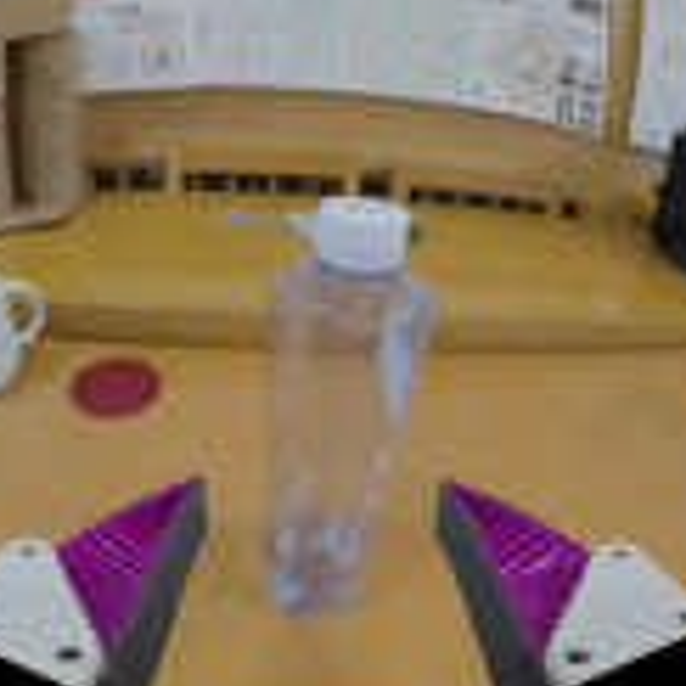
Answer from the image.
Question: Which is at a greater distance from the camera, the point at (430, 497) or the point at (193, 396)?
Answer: The point at (193, 396)

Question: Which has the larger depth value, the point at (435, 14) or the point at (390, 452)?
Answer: The point at (435, 14)

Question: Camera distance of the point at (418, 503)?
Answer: 351 millimetres

